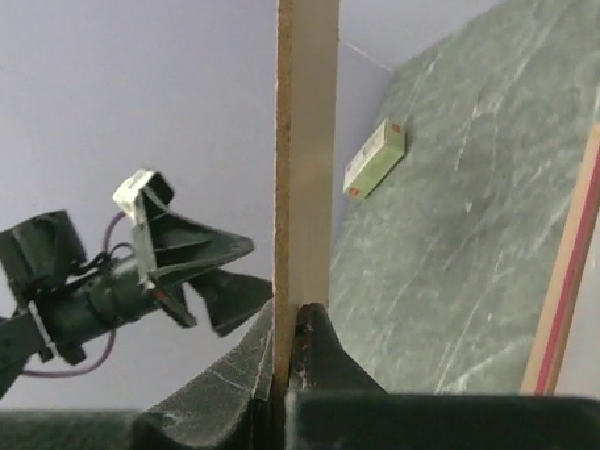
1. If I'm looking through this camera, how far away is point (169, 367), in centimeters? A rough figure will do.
81 cm
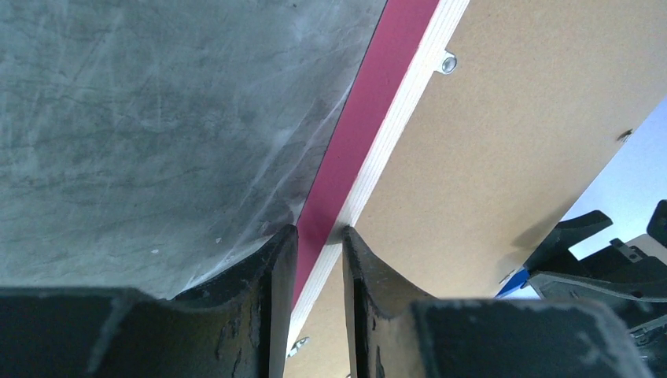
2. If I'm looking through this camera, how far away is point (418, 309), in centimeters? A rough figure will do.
4 cm
